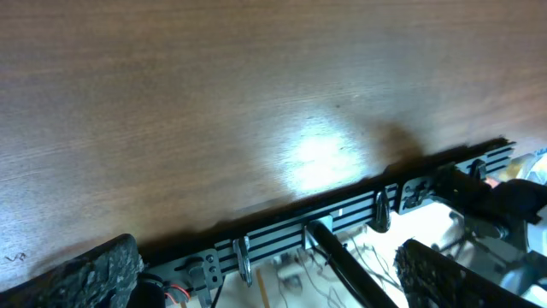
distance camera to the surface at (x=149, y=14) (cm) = 24.1
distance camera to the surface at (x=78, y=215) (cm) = 28.5
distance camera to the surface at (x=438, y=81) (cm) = 41.6
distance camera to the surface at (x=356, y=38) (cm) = 33.1
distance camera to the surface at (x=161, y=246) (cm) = 33.9
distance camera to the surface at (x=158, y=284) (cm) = 31.4
